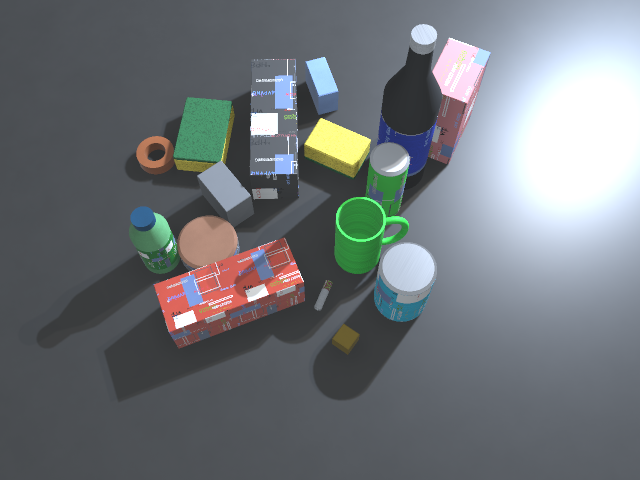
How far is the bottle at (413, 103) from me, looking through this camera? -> About 90.5 centimeters from the camera.
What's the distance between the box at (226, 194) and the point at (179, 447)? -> About 34.7 centimeters, straight-line.
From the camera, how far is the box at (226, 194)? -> Around 102.1 centimeters.
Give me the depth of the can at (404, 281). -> 90.8 centimeters from the camera.
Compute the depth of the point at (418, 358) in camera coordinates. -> Roughly 97.8 centimeters from the viewpoint.
